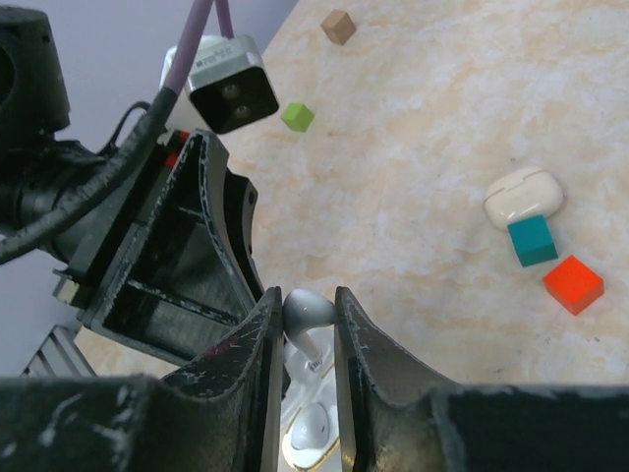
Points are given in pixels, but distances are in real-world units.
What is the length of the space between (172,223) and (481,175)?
277mm

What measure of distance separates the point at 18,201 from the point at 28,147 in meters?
0.027

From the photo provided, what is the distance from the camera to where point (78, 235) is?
195 mm

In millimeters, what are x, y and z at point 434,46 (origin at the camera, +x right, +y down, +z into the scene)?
(136, -214, 477)

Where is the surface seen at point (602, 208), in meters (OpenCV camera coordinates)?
(0.209, -0.020, 0.301)

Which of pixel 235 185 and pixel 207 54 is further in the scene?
pixel 235 185

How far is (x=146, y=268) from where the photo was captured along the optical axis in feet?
0.610

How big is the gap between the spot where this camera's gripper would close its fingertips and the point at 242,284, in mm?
45

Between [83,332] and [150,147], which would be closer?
[150,147]

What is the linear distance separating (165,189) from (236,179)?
2.20 inches

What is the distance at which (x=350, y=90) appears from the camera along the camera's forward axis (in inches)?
20.55

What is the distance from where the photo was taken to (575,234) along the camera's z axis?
303 millimetres

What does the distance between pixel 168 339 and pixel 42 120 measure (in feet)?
0.412

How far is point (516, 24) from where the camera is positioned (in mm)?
426

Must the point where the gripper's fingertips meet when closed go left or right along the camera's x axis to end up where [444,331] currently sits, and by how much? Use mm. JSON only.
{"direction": "right", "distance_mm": 101}

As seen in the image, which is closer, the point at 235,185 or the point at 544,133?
the point at 235,185

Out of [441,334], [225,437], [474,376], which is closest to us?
[225,437]

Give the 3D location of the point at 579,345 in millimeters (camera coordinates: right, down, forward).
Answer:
(173, 71, 271)

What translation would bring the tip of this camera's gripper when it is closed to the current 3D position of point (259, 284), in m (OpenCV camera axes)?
(-0.027, 0.003, 0.068)

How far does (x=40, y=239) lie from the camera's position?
17.6cm

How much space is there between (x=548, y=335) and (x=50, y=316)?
0.658m

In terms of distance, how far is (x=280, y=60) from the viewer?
2.118ft

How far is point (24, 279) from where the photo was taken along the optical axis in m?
0.595

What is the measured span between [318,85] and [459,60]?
0.189 m

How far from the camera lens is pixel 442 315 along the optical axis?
33.0 cm

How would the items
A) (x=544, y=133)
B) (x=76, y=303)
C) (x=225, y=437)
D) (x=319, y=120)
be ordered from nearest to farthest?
(x=225, y=437)
(x=76, y=303)
(x=544, y=133)
(x=319, y=120)

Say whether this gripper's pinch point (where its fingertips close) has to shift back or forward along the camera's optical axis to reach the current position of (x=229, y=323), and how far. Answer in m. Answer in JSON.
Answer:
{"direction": "forward", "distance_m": 0.030}
